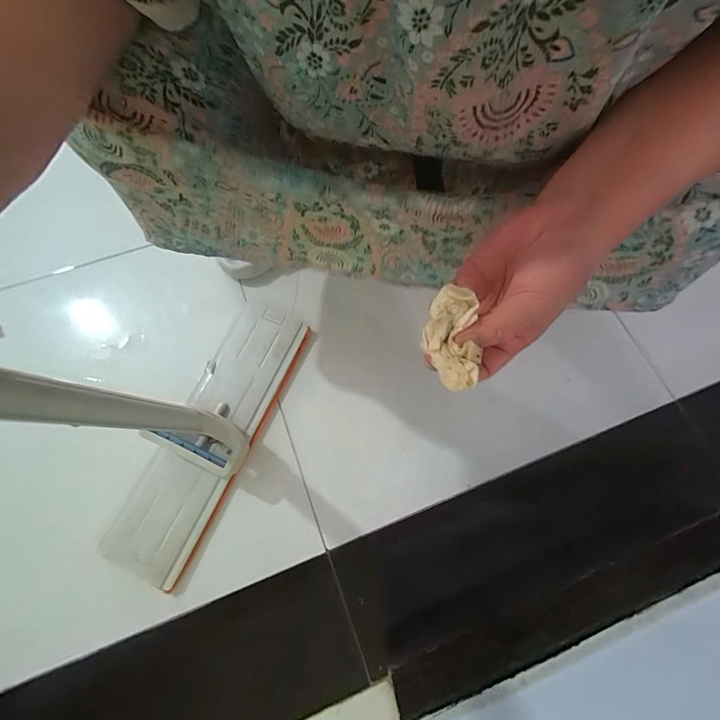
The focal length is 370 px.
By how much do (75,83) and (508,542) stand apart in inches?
33.08

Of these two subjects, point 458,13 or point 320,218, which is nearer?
point 458,13

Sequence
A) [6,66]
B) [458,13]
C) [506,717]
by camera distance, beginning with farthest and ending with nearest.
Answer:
[506,717], [6,66], [458,13]

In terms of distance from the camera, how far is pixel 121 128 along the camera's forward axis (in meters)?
0.272

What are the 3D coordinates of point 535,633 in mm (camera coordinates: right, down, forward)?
(250, 390, 524)

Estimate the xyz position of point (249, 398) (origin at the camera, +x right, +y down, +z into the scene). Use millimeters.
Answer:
(-171, 60, 570)

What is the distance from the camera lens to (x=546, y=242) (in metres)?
0.222

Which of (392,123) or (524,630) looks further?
(524,630)

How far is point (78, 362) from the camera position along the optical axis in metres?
0.595

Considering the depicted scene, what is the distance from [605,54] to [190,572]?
652 millimetres

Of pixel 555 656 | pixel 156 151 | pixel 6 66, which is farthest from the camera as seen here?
pixel 555 656

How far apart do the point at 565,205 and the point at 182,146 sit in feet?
0.882

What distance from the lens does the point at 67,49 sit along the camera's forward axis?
0.760ft

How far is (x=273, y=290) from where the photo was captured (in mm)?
641

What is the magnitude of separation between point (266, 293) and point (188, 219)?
10.21 inches

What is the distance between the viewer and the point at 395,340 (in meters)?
0.641

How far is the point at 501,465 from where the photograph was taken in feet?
1.828

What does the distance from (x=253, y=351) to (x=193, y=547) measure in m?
0.292

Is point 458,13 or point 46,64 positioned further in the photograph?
point 46,64

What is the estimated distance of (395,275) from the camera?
1.306ft

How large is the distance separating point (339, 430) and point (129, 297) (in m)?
0.452

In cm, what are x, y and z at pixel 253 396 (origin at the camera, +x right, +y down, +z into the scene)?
(-16.6, 5.6, 57.2)

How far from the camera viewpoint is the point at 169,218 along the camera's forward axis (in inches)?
15.19
